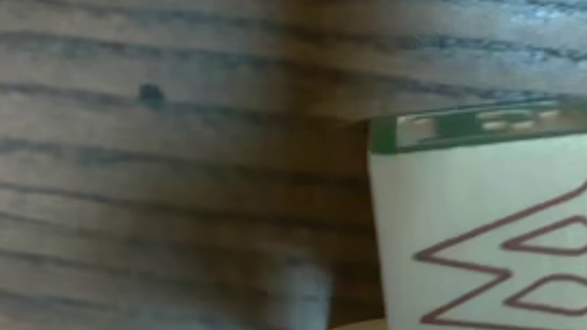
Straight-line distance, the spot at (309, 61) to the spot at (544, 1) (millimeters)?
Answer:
That's roughly 34 millimeters.
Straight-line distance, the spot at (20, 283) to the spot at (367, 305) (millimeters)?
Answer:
That's roughly 53 millimeters.
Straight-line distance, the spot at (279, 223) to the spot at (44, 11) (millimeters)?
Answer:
That's roughly 43 millimeters.
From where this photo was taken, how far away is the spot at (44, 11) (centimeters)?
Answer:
About 10.5 centimeters from the camera.
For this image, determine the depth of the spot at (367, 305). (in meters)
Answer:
It's 0.108 meters away.
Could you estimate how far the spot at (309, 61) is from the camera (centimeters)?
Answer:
10.2 centimeters from the camera.
